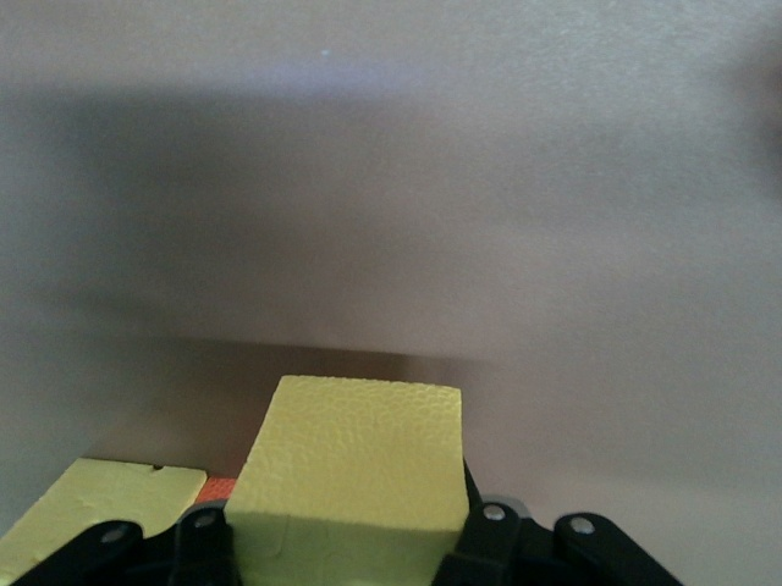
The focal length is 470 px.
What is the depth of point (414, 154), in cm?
15.3
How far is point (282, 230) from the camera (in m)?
0.17
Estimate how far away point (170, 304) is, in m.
0.19
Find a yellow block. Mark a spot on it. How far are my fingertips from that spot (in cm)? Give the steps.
Where the fingertips would meet: pixel (362, 466), depth ≈ 16.4 cm
Yellow block: pixel (348, 495), depth ≈ 11.0 cm
Forward = object depth − fingertip depth = 11.0 − 16.4 = -5.4 cm
Right of the fingertips ≈ 0.0 cm
Down from the fingertips ≈ -1.3 cm
Distance = √(forward² + right² + down²) = √((-5.4)² + 0.0² + (-1.3)²) = 5.6 cm
